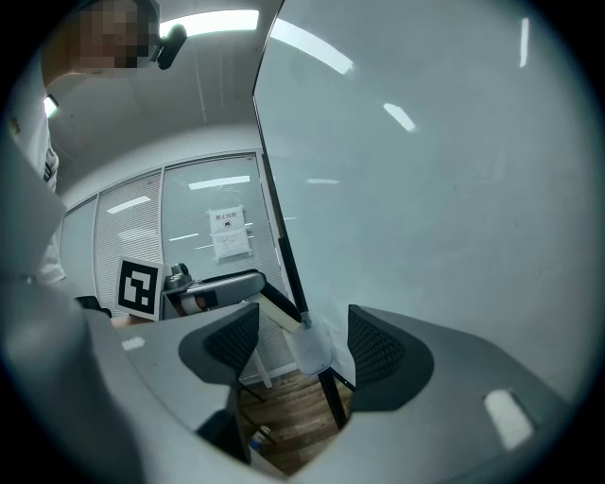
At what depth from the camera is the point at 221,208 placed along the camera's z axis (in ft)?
3.986

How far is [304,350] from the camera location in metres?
0.200

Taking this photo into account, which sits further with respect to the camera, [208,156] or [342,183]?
[208,156]

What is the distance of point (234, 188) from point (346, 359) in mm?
1502

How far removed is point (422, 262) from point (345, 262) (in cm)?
8.5

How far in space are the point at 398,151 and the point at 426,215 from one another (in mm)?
48

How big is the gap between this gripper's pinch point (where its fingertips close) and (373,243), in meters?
0.088

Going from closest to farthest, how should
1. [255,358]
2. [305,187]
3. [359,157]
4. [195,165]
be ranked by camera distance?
1. [359,157]
2. [305,187]
3. [255,358]
4. [195,165]

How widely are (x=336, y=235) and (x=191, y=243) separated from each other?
1.374 meters

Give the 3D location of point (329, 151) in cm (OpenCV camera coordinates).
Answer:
(2.9, -9.8, 14.2)

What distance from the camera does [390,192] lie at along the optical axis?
96mm

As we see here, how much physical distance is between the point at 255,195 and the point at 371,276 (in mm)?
1415

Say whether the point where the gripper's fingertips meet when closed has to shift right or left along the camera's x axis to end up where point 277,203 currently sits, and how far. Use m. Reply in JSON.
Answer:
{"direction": "left", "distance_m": 0.053}

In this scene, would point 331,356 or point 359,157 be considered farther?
point 331,356

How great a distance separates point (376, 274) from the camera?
123 millimetres

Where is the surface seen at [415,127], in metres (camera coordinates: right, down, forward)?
(0.073, -0.074, 0.064)

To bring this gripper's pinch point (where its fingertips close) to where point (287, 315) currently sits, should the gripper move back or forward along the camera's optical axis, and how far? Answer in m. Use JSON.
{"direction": "forward", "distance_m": 0.088}

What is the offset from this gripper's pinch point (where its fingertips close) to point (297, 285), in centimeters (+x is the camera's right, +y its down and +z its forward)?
(-0.5, 4.8, 19.9)

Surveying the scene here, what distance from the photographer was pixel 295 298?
31.1 cm

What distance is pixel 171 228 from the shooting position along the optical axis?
40.84 inches

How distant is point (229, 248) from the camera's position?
1167mm

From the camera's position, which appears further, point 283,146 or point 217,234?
point 217,234

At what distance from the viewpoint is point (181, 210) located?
42.96 inches

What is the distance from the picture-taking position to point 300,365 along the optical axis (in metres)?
0.199

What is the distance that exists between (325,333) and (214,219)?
131.1cm

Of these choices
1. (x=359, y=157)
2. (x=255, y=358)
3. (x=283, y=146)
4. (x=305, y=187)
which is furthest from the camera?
(x=255, y=358)

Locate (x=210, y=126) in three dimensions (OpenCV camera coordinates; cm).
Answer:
(-113.3, -139.3, 129.0)
